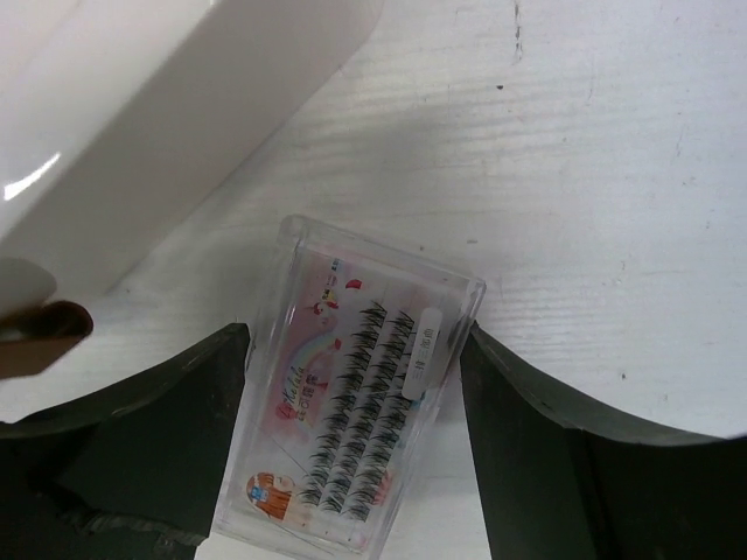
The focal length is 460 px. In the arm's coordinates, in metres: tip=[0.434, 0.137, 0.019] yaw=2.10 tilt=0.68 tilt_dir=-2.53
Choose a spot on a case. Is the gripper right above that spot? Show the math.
Case: pixel (364, 321)
Spot straight below the gripper: (354, 337)
Offset right in the picture ≈ 0.004 m
Offset up in the picture ≈ 0.008 m
Picture right, in the arm's axes = (cos(yaw), sin(yaw)) = (cos(2.10), sin(2.10)) = (-0.505, 0.863)
Picture up, in the arm's axes = (-sin(yaw), cos(yaw)) = (-0.863, -0.505)
Move = offset right × picture right + offset up × picture up = 0.004 × (-0.505, 0.863) + 0.008 × (-0.863, -0.505) = (-0.009, -0.001) m
Goal = tip + move = (0.434, 0.137) + (-0.009, -0.001) = (0.425, 0.136) m
Distance to move = √((-0.009)² + (-0.001)²) = 0.009 m
Lined up (within 0.02 m)? 0.009 < 0.02, so yes
